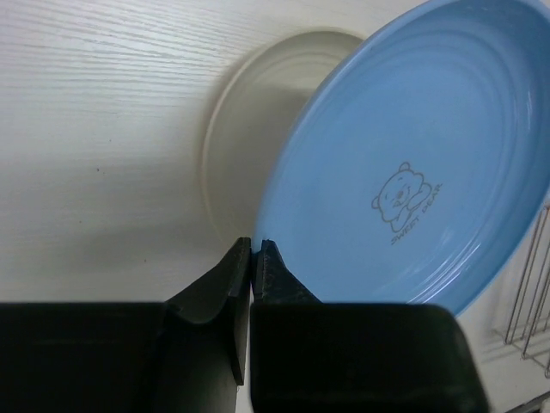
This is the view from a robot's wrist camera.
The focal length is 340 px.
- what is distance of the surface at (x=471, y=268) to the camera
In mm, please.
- 228 mm.
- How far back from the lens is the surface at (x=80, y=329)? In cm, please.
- 3.2 cm.
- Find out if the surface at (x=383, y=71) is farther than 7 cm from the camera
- Yes.
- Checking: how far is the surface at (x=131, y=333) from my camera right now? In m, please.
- 0.034 m.
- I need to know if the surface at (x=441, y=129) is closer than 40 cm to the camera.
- Yes.
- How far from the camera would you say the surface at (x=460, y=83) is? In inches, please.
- 6.4 in.
